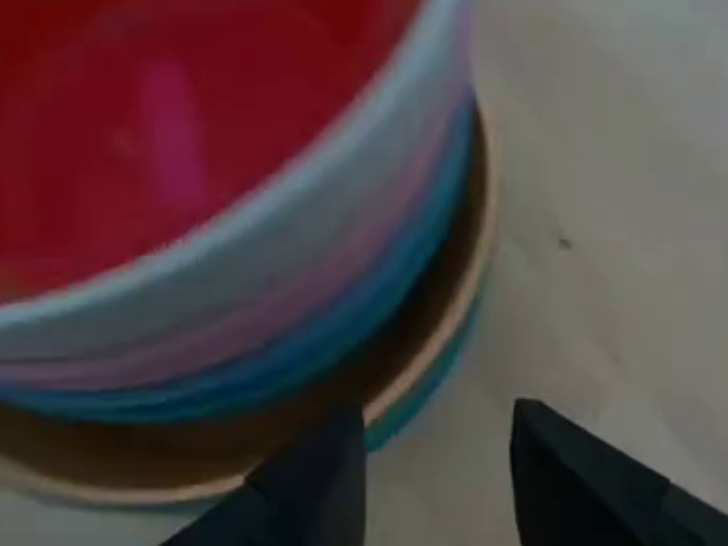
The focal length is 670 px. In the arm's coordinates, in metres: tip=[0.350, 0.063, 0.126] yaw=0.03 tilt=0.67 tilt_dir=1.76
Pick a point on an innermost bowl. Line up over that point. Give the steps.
Innermost bowl: pixel (82, 86)
Where the gripper would land: (444, 478)
Gap right in the image ≈ -0.091 m
Gap up in the image ≈ 0.095 m
Image right, in the arm's axes = (cos(yaw), sin(yaw)) = (cos(0.03), sin(0.03)) = (1.000, 0.030)
Image up, in the arm's axes = (-sin(yaw), cos(yaw)) = (-0.030, 1.000)
Move = gap right × image right + gap up × image up = -0.091 × (1.000, 0.030) + 0.095 × (-0.030, 1.000) = (-0.094, 0.092) m
Target = tip + move = (0.350, 0.063) + (-0.094, 0.092) = (0.256, 0.155) m
Length of the move = √((-0.094)² + 0.092²) = 0.132 m
Lined up before moving (within 0.02 m)? 0.132 ≥ 0.02, so no
